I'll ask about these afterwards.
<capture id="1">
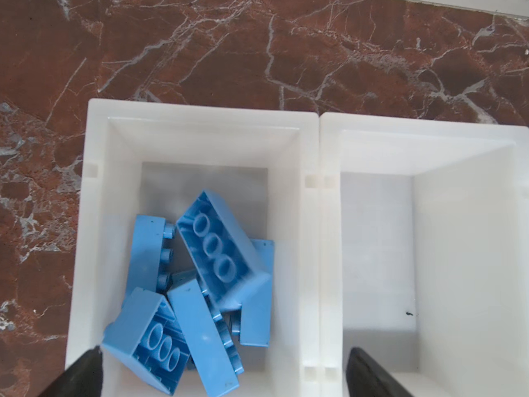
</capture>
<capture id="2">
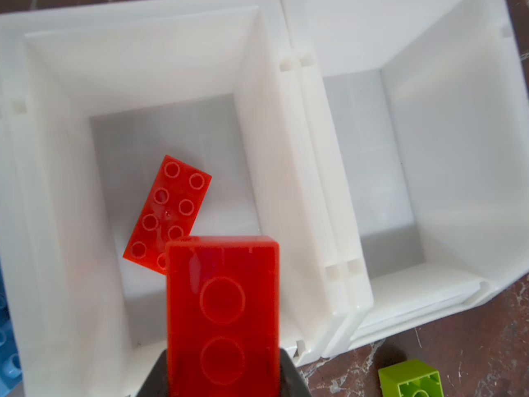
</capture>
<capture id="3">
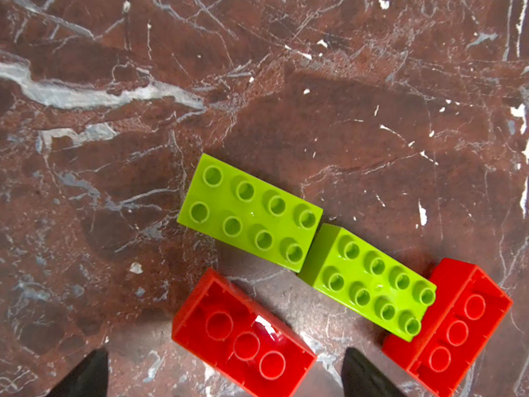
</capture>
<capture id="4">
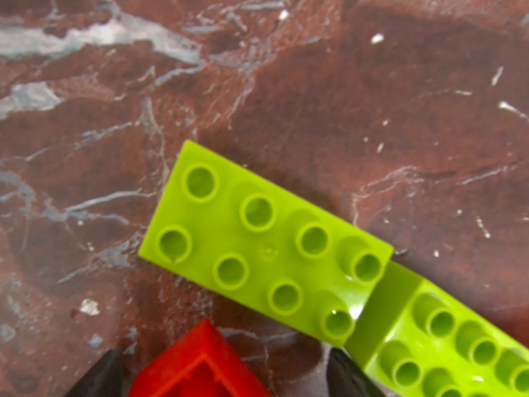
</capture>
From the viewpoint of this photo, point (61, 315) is eight centimetres away.
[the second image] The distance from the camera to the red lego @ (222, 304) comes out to seven centimetres.
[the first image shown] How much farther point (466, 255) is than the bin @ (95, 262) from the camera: eight centimetres.
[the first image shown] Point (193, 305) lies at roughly sixteen centimetres from the camera.
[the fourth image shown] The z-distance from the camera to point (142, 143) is eight centimetres.
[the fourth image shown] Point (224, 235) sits seven centimetres from the camera.
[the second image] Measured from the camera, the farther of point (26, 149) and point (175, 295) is point (26, 149).
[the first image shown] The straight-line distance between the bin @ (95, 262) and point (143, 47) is seventeen centimetres.
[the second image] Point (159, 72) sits fifteen centimetres from the camera.
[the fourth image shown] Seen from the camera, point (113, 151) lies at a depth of eight centimetres.
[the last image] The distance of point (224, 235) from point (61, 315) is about seven centimetres.
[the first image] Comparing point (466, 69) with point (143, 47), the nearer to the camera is point (143, 47).
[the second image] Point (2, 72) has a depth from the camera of nine centimetres.
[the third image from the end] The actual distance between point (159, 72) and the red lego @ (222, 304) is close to thirteen centimetres.
